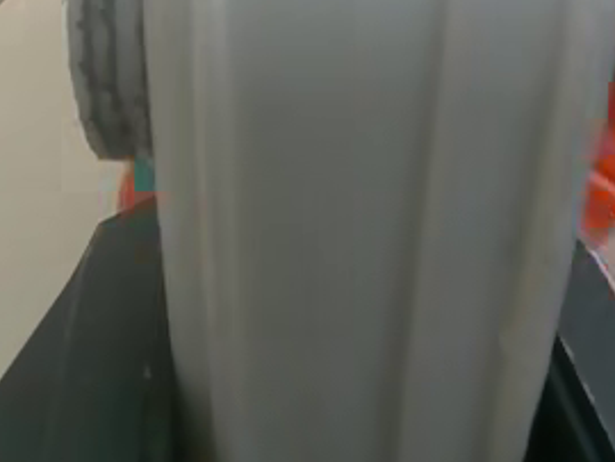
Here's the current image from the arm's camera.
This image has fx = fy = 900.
How far is the surface at 33,381 from where the picture was taken in cm? Just the number. 6.3
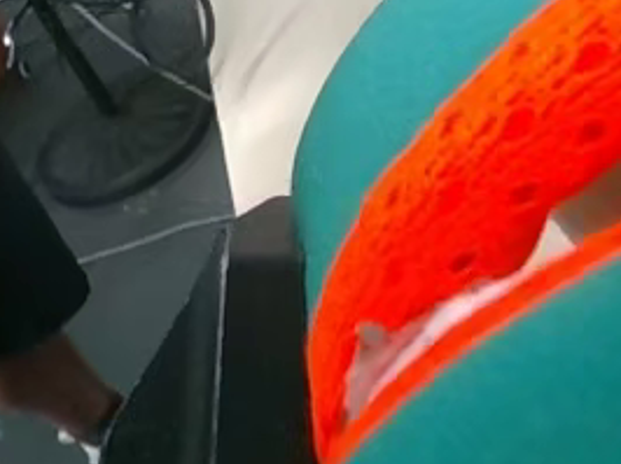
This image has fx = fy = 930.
How far is the surface at 318,413 from where the picture was taken in cm? Just the number. 6.8
